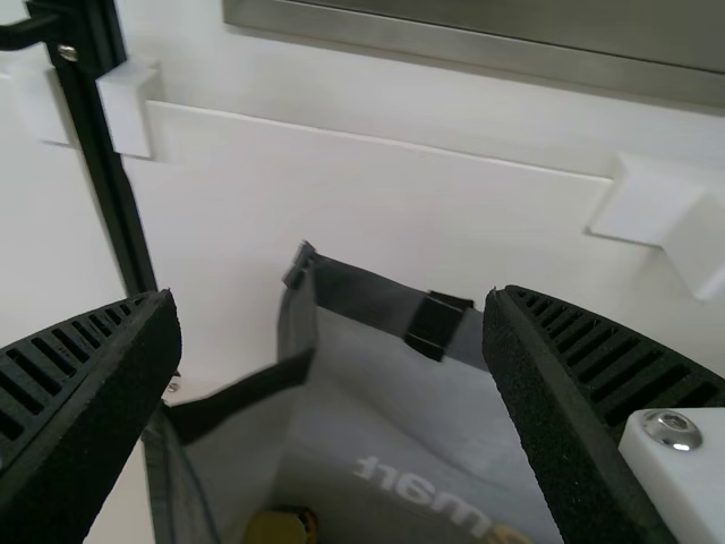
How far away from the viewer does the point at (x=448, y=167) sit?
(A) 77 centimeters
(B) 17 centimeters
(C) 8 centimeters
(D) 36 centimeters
D
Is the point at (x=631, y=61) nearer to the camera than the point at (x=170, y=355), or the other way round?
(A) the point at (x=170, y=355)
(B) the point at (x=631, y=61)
A
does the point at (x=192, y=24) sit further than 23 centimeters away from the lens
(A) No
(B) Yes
B
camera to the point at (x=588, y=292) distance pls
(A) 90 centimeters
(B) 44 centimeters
B
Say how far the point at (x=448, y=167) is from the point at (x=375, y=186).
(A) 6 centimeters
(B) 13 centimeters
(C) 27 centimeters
A
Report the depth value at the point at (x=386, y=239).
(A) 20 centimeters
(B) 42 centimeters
B
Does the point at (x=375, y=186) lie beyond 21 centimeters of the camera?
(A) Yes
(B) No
A
